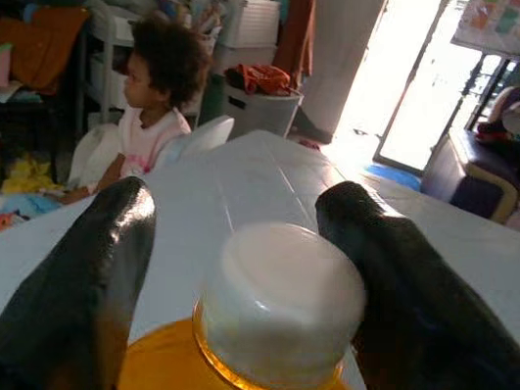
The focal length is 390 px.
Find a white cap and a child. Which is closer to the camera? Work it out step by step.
White cap: at (280, 307), depth ≈ 6.4 cm
Child: at (166, 67), depth ≈ 94.4 cm
Compare the depths: 6.4 < 94.4
Closer: white cap
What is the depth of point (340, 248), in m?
0.09
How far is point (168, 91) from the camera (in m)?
0.97
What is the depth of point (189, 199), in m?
0.48
